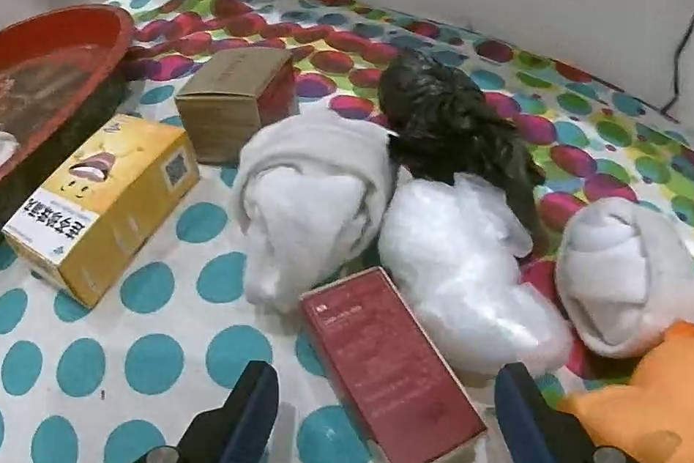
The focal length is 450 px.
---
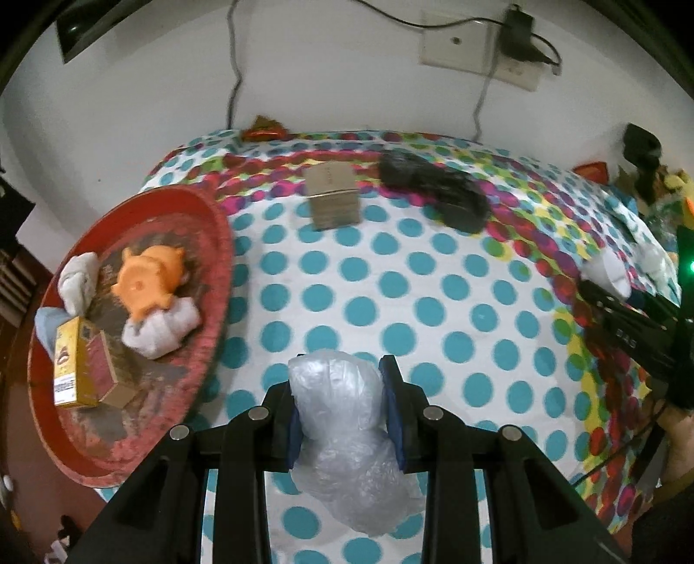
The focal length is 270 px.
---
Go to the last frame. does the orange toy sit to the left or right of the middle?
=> left
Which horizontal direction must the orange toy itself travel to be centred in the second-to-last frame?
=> left
